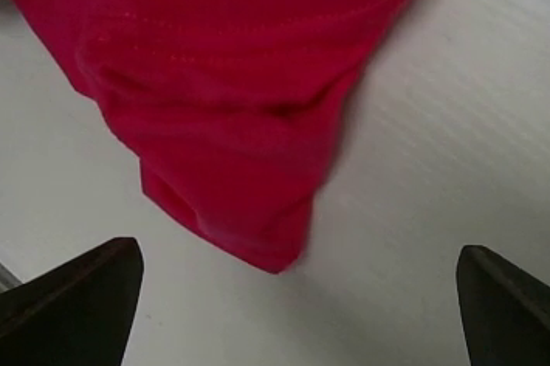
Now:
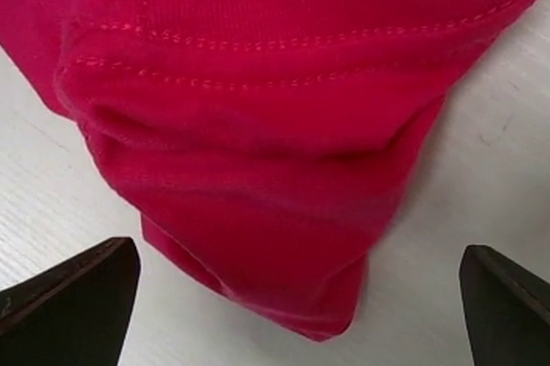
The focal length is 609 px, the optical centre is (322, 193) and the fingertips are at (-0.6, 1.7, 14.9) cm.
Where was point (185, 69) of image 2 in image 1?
[167, 45]
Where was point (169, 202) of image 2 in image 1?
[155, 146]
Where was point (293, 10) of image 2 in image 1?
[246, 8]
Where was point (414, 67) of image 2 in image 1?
[332, 45]
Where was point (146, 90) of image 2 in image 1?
[139, 60]
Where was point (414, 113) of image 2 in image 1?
[333, 79]
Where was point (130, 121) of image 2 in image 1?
[128, 81]
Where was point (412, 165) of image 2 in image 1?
[336, 121]
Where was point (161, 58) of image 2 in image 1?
[150, 37]
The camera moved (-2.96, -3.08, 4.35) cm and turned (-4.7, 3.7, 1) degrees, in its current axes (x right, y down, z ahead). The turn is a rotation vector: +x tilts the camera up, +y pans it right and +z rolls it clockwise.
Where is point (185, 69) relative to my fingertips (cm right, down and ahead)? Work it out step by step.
In image 1: (167, 45)
Lens distortion: small
Without the rotation = (167, 45) rotated by (4.7, -3.7, -1) degrees = (117, -9)
Disparity in y = -9 − 69 = -78 px
Pixels from centre = -9 − 193 = -202 px
Depth = (focal length × move down − pixels from centre × move ahead) / disparity = (609 × (-3.08) − (-202) × 4.35) / (-78) = (-1875.72 − (-878.7)) / (-78) = -997.02 / (-78) = 12.8 cm
Right of the camera = (x − centre x) × depth / focal length = (185 − 322) × 12.8 / 609 = -2.9 cm
Down from the camera = (y − centre y) × depth / focal length = (69 − 193) × 12.8 / 609 = -2.6 cm
Offset = (right, down, depth) − fingertips = (-2.9, -2.6, 12.8) − (-0.6, 1.7, 14.9) = (-2.3, -4.3, -2.1) cm
Is that point where the fingertips would close? no
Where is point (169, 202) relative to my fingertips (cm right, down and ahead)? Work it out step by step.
In image 1: (155, 146)
Lens distortion: small
Without the rotation = (155, 146) rotated by (4.7, -3.7, -1) degrees = (109, 97)
Disparity in y = 97 − 202 = -105 px
Pixels from centre = 97 − 193 = -96 px
Depth = (focal length × move down − pixels from centre × move ahead) / disparity = (609 × (-3.08) − (-96) × 4.35) / (-105) = (-1875.72 − (-417.6)) / (-105) = -1458.12 / (-105) = 13.9 cm
Right of the camera = (x − centre x) × depth / focal length = (169 − 322) × 13.9 / 609 = -3.5 cm
Down from the camera = (y − centre y) × depth / focal length = (202 − 193) × 13.9 / 609 = 0.2 cm
Offset = (right, down, depth) − fingertips = (-3.5, 0.2, 13.9) − (-0.6, 1.7, 14.9) = (-2.9, -1.5, -1.0) cm
Is that point where the fingertips would close? maybe
